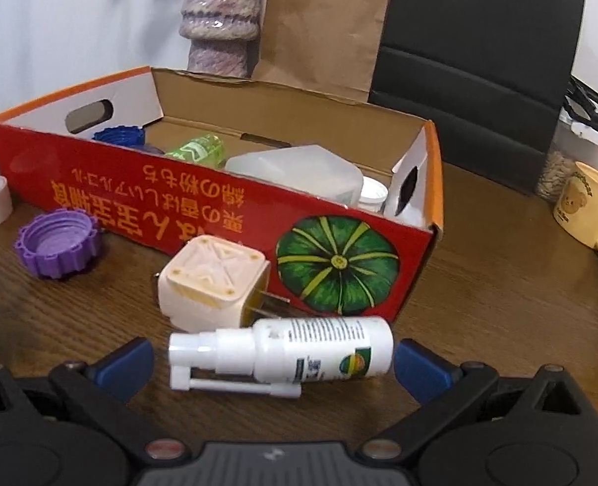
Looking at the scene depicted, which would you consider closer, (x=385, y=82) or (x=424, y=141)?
(x=424, y=141)

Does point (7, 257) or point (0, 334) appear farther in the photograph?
point (7, 257)

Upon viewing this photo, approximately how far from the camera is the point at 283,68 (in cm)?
55.6

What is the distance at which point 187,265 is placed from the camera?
170 mm

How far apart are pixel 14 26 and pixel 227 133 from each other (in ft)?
3.891

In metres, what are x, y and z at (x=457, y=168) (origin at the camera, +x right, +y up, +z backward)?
(0.216, 0.101, -0.461)

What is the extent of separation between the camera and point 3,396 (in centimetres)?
5.9

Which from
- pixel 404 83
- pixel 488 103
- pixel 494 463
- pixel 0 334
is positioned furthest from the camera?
pixel 404 83

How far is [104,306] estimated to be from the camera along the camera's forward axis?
0.179 m

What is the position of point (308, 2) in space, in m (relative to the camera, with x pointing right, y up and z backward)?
(0.020, 0.376, -0.489)

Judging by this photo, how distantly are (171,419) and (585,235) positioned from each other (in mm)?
466

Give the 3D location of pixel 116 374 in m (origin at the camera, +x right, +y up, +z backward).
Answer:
(-0.054, -0.039, -0.096)

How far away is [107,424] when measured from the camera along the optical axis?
57mm

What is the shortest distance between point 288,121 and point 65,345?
31.3 cm

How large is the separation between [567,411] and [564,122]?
470mm

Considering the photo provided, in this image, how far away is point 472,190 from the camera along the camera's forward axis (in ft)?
1.338

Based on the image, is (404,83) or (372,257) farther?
(404,83)

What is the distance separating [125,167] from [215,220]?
0.061 meters

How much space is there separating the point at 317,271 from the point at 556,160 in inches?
17.28

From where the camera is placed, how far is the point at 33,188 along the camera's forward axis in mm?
228

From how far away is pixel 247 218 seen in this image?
7.02 inches

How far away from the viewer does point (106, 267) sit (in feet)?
0.669

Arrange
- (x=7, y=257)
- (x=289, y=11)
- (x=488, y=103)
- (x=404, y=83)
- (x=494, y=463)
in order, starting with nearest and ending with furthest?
(x=494, y=463) → (x=7, y=257) → (x=488, y=103) → (x=404, y=83) → (x=289, y=11)
